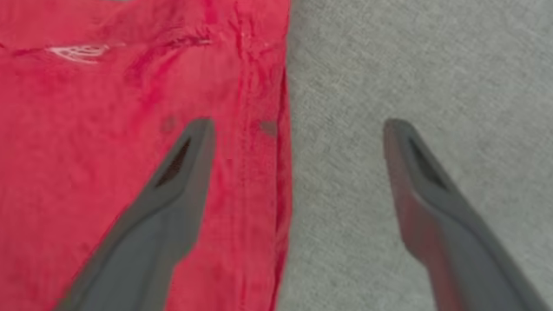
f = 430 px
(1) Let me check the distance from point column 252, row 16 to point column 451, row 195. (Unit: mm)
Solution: 102 mm
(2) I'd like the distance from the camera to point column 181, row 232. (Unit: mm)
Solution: 85 mm
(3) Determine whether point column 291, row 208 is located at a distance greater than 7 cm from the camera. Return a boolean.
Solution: true
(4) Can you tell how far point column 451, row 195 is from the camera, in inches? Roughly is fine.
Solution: 3 in
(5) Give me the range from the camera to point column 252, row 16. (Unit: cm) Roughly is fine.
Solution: 15 cm
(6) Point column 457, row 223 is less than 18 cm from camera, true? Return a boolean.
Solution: true
